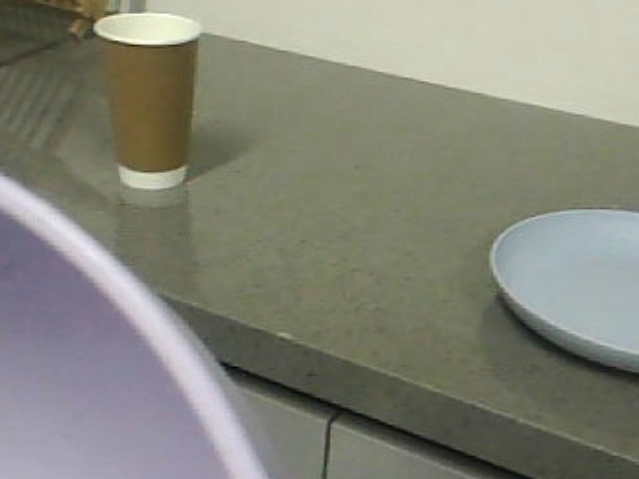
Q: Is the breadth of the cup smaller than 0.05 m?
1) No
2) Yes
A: 1) No
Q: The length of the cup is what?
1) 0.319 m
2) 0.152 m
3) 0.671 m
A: 2) 0.152 m
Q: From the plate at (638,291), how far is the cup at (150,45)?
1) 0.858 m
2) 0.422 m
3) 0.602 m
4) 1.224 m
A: 2) 0.422 m
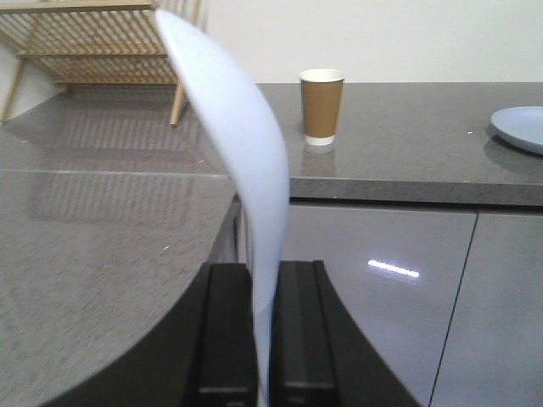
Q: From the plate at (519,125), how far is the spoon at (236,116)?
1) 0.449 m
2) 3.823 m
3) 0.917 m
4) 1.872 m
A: 3) 0.917 m
